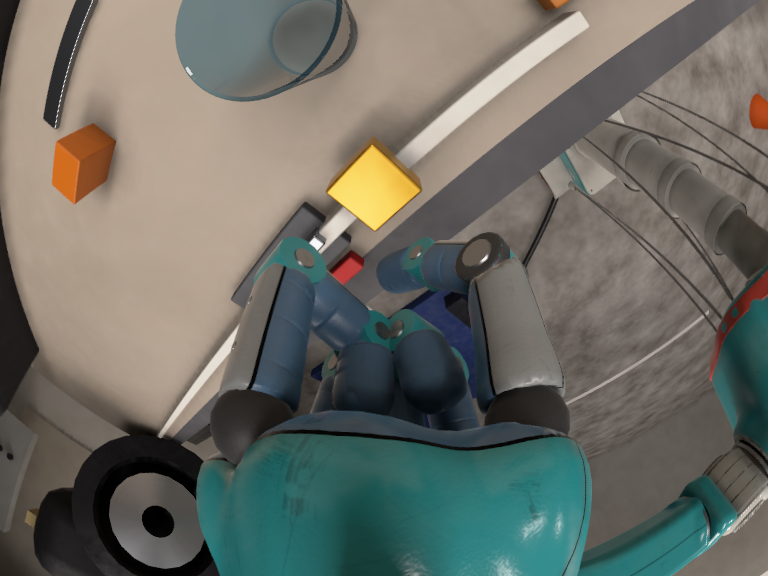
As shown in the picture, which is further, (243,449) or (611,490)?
(611,490)

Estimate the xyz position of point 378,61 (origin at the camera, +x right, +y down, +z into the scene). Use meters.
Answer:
(-0.004, -0.147, 0.160)

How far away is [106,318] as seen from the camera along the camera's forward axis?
0.340 meters

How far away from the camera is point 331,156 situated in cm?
20.5

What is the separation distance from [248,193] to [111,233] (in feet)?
0.644

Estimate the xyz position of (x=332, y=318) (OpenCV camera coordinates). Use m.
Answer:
(-0.013, 0.008, 0.076)

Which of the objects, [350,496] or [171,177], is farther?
[171,177]

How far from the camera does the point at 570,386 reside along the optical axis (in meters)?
2.296

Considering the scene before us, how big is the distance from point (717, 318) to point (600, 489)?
424.0 centimetres

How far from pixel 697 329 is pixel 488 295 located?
357.9 cm

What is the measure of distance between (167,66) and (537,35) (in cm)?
26.1

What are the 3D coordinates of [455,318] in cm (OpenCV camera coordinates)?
(38.6, 16.4, 160.9)

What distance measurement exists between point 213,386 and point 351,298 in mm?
483

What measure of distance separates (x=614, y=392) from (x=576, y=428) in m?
0.908

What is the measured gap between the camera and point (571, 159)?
32.99 inches

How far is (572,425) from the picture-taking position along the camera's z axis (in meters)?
2.987

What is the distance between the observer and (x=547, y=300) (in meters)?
1.596

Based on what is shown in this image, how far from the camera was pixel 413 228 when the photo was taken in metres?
0.245

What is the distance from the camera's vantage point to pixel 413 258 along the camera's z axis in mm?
98

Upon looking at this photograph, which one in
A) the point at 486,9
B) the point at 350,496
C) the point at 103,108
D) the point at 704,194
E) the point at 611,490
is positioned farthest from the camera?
the point at 611,490

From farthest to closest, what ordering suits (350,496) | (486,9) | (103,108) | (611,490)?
1. (611,490)
2. (103,108)
3. (486,9)
4. (350,496)

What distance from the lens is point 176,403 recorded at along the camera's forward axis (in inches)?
20.25

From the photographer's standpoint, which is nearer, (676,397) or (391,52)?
(391,52)
